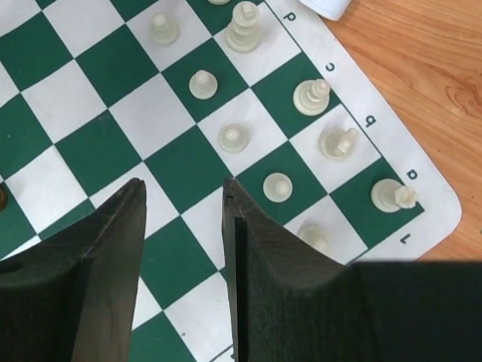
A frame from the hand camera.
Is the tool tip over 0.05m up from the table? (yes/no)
Yes.
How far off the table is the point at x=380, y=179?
Its height is 0.000m.
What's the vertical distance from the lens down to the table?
It's 0.246m up.
